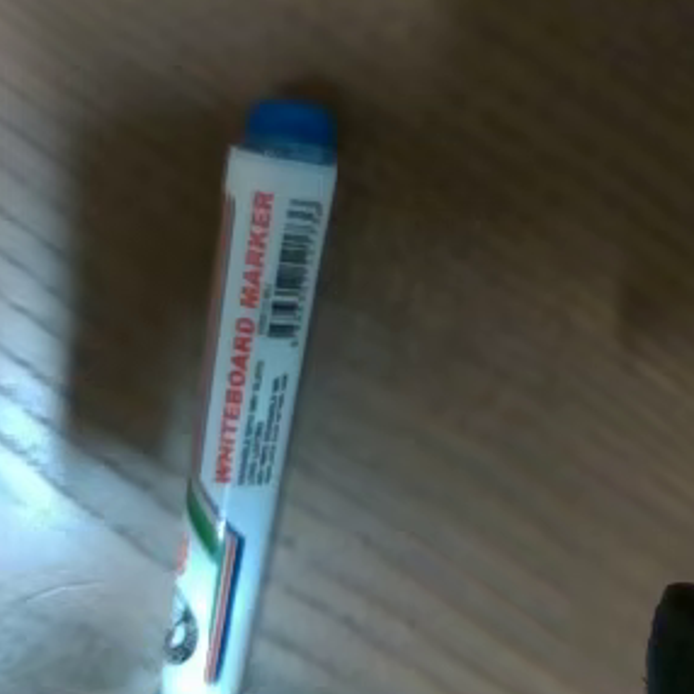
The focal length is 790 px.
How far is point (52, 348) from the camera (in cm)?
13.2
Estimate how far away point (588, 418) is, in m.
0.133
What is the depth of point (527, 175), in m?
0.123
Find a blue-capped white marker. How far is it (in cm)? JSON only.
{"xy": [277, 200], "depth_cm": 11.2}
